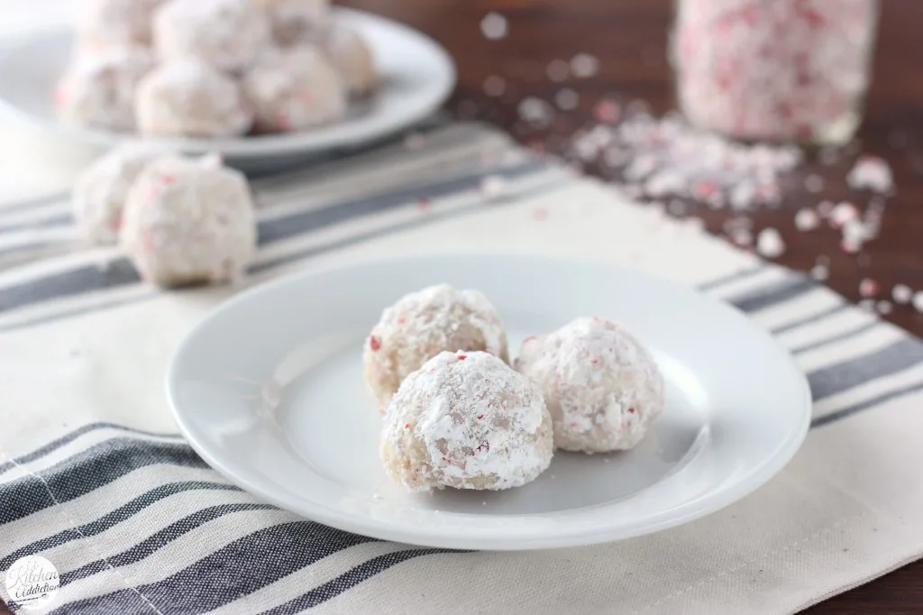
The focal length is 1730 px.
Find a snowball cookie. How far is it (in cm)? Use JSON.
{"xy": [466, 426], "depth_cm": 41.3}
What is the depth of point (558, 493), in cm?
42.8
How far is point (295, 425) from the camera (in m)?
0.461
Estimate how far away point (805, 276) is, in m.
0.577
